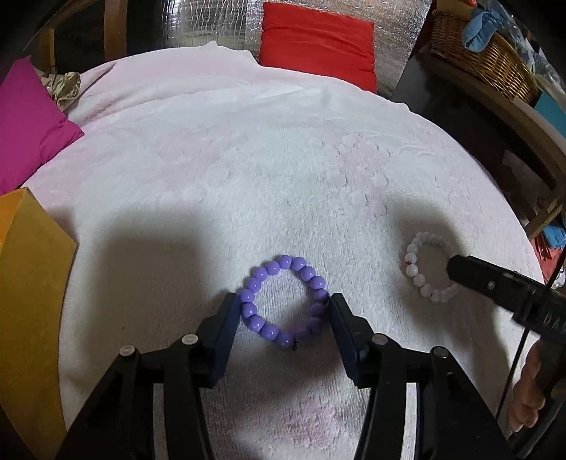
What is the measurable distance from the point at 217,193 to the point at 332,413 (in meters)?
0.16

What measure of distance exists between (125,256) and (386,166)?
0.843 ft

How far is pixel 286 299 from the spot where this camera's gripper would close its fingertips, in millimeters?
12

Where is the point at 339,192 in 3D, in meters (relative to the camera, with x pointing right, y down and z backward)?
(0.047, -0.042, -0.173)

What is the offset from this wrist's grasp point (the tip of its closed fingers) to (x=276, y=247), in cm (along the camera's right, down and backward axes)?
(-0.4, -3.2, -0.6)

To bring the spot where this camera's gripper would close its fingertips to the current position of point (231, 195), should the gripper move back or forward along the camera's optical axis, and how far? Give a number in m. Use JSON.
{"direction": "forward", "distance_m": 0.023}

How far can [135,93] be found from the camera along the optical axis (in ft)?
0.85

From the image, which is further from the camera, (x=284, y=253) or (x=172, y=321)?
(x=284, y=253)

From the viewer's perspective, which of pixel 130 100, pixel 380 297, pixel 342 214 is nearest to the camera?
pixel 380 297

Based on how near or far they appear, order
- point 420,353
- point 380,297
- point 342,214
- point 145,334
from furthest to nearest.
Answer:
point 342,214 → point 380,297 → point 145,334 → point 420,353

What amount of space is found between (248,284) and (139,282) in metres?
0.07

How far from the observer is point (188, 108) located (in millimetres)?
244

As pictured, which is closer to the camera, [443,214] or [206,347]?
[206,347]

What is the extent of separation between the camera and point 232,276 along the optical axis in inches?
4.75

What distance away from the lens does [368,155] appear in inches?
8.55

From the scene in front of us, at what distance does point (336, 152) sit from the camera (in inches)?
8.17

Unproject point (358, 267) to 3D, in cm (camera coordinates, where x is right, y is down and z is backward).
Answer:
(5.0, 1.6, -13.7)

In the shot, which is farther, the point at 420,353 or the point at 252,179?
the point at 252,179

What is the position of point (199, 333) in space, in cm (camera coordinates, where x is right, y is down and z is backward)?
(-3.5, 3.9, -8.2)

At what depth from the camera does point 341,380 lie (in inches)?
3.78

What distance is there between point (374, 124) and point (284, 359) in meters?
0.34

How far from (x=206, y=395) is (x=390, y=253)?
150mm

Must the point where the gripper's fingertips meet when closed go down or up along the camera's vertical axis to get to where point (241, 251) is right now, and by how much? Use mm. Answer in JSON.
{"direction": "up", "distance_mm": 30}

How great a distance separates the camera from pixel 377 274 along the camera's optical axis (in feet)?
0.45

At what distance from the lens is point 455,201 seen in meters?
0.21

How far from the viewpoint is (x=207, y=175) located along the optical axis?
16.1 centimetres

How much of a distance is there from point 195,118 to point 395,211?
0.25 metres
